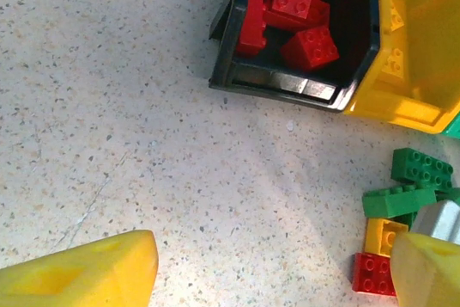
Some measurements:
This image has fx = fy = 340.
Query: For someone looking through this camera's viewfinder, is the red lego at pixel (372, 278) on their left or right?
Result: right
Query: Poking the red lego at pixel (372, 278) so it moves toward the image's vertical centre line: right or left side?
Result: right
